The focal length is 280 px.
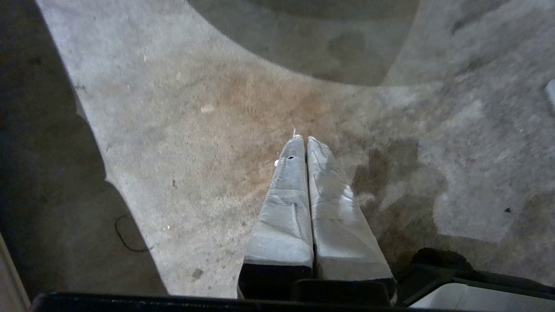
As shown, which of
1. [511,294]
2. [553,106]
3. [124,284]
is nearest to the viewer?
[511,294]

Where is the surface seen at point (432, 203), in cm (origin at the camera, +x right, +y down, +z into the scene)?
(33.1, 9.2, 59.6)

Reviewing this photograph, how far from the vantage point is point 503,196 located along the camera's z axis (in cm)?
60.2

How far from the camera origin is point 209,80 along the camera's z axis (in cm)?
59.4

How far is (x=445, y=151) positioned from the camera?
603mm

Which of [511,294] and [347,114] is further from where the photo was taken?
[347,114]

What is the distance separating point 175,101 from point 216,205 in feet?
0.767

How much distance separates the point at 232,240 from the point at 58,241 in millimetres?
350

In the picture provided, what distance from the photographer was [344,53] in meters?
0.608

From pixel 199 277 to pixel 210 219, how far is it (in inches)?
4.64

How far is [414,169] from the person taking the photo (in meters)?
0.599

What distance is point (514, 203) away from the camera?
1.974ft

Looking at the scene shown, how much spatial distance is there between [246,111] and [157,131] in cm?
19.1

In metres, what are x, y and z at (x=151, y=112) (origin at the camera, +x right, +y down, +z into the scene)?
(-0.263, -0.101, 0.585)

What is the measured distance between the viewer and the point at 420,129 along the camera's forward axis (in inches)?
23.78

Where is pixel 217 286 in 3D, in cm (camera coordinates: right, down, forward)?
(-12.3, 25.6, 56.9)

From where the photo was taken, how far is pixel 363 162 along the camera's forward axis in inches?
23.44

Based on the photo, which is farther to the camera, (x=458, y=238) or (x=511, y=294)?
(x=458, y=238)

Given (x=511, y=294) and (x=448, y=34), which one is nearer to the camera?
(x=511, y=294)

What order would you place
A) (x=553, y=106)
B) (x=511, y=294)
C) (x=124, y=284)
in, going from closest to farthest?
(x=511, y=294), (x=124, y=284), (x=553, y=106)

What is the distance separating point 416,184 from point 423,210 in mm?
57

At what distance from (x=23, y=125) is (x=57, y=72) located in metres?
0.129

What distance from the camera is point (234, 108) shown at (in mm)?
592
